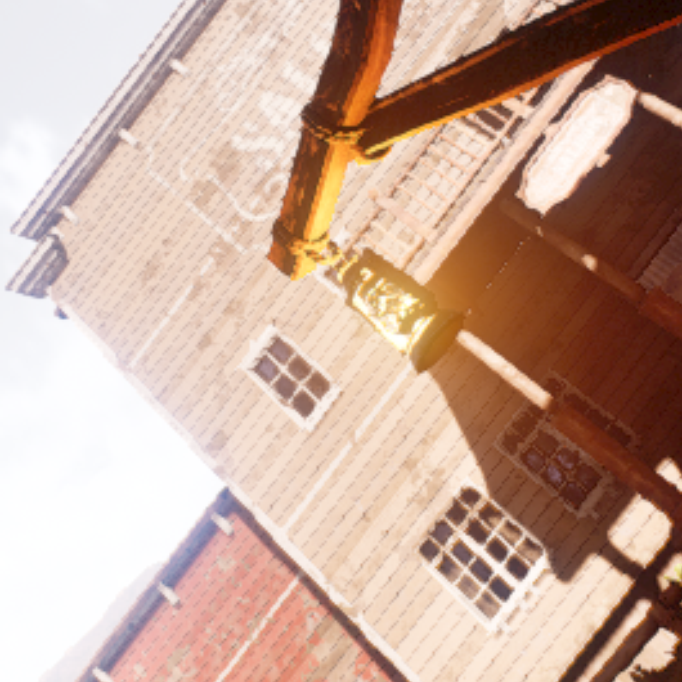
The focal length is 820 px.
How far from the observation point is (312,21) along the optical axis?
14.5 m

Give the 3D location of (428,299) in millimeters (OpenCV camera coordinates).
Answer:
(270, -147, 2635)

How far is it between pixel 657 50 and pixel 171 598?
528 inches

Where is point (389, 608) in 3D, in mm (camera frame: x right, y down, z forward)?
(665, 3765, 13019)

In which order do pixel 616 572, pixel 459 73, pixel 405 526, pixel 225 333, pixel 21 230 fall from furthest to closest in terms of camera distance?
1. pixel 21 230
2. pixel 225 333
3. pixel 405 526
4. pixel 616 572
5. pixel 459 73

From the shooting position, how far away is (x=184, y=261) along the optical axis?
48.7 ft

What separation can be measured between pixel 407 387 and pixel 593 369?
9.05ft

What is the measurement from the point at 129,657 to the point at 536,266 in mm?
11363

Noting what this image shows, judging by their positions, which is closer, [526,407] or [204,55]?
[526,407]

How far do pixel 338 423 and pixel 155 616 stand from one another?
6.76 m

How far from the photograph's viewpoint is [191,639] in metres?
17.2

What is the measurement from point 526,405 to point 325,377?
3193 millimetres

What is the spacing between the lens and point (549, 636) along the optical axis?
1225cm

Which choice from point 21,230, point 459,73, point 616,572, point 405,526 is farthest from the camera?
point 21,230

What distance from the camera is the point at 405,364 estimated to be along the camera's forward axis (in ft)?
43.6

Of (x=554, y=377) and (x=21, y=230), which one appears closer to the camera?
(x=554, y=377)

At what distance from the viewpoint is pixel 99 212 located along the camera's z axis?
15.6 m

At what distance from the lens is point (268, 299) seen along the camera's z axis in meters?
14.2

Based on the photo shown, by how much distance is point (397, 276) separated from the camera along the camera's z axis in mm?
2682

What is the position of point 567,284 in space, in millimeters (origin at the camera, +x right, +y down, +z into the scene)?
(3359, -935, 12566)

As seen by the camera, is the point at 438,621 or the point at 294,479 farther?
the point at 294,479

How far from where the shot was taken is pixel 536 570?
40.3 feet

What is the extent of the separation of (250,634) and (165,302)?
658cm
